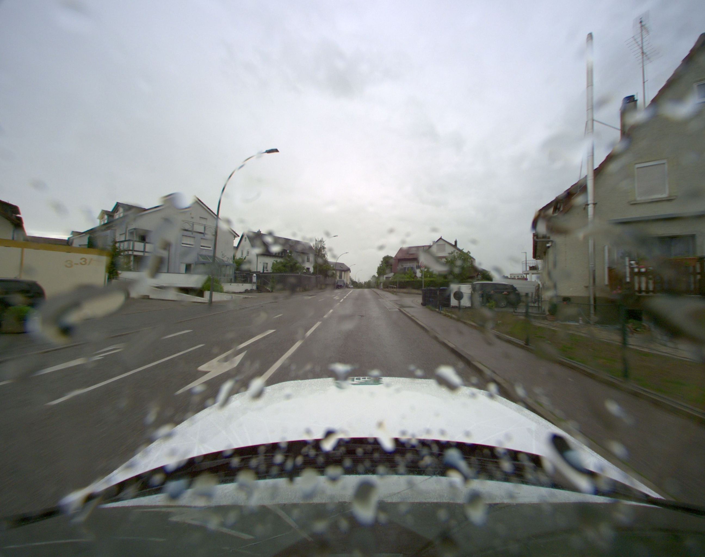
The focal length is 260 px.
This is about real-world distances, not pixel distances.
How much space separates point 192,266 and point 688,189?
3505cm

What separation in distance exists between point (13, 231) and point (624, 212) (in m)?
44.7

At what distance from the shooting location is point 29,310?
7612 mm

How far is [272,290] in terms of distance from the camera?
33068mm

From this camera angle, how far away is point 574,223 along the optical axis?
10.6 meters

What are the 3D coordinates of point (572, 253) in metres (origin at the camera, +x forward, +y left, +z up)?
(10.64, -8.67, 0.94)

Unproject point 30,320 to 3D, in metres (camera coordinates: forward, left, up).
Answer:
(7.64, 9.48, -1.24)

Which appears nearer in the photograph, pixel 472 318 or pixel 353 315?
pixel 472 318

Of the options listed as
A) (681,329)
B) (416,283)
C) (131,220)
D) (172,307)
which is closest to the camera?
(681,329)

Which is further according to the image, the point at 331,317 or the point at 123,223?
the point at 123,223

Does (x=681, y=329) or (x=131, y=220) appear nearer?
(x=681, y=329)

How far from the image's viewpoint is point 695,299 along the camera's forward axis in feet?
23.8

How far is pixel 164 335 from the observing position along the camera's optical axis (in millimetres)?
7876

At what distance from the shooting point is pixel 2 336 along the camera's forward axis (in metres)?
7.02

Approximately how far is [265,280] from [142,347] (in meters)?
34.2

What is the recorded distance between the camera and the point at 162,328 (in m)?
9.03

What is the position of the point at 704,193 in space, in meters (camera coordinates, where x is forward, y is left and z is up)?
(8.79, -11.57, 2.73)

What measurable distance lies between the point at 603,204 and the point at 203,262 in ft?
102

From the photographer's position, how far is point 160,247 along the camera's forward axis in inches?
1076

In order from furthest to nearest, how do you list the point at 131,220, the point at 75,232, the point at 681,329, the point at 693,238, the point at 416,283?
the point at 75,232 > the point at 416,283 > the point at 131,220 > the point at 693,238 > the point at 681,329

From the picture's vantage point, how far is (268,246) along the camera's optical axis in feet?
170

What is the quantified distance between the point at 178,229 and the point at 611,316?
3362cm

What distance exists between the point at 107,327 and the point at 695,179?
20297 millimetres
